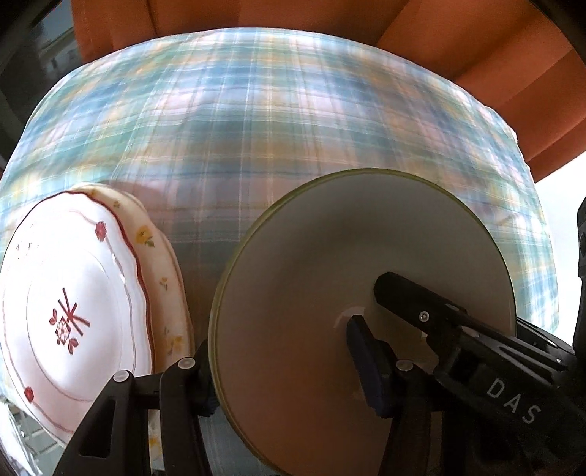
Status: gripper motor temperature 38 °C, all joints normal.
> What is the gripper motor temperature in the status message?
The gripper motor temperature is 38 °C.
> Work out whether the point at (320, 289) or the plaid tablecloth at (274, 126) is the more distant one. Use a full sentence.
Of the point at (320, 289) and the plaid tablecloth at (274, 126), the more distant from the viewpoint is the plaid tablecloth at (274, 126).
> What depth would a depth sensor at the camera report for the point at (243, 126)? Use a full sentence.
The range from the camera to the point at (243, 126) is 20.6 cm.
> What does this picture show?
A black gripper reaches over a large round grey object beside a stack of floral plates on a table with a pastel plaid cloth.
> Could you estimate how far the point at (206, 79) is from the camera? Use a full sentence.
The point at (206, 79) has a depth from the camera of 22.5 cm.
> What's the z-distance of the yellow-flowered plate at (160, 259) from the camera? Use a full sentence.
The range from the camera to the yellow-flowered plate at (160, 259) is 11.3 cm.
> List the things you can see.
Plates, large round grey object, black gripper, plaid tablecloth, reddish-brown fabric
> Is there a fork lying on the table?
No, there isn't.
